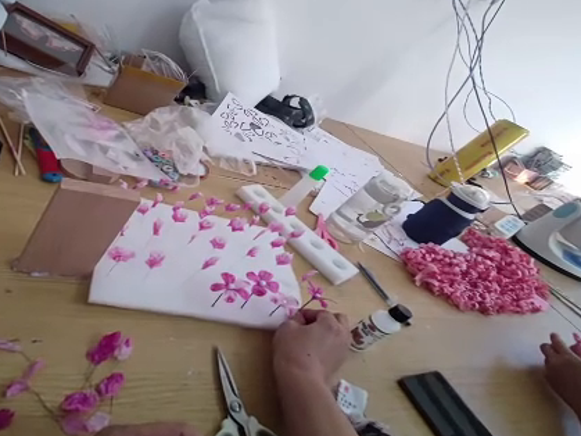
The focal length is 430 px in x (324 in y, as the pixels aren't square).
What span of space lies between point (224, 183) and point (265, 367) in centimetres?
41.3

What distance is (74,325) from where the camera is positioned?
0.43 metres

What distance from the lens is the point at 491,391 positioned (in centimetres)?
70.9

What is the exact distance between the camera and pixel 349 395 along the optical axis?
0.53 meters

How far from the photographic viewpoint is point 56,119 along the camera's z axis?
1.824 ft

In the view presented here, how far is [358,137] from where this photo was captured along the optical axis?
1609 millimetres

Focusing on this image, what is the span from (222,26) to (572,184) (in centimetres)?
212.9

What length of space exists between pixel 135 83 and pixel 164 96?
7.0 cm

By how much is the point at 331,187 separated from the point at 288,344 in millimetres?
603

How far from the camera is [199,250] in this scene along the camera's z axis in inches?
21.19

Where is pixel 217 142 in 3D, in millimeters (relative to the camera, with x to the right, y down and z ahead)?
(-145, -198, 844)

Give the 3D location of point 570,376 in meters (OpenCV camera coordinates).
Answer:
(0.376, 0.275, 0.777)

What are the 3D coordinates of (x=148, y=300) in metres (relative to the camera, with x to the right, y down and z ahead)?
(-0.154, 0.115, 0.484)

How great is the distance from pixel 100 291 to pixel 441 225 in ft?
2.46

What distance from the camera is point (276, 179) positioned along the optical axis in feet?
3.01

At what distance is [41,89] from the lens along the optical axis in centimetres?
69.7

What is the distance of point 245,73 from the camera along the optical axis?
1074 millimetres

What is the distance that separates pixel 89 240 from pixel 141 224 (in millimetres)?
96
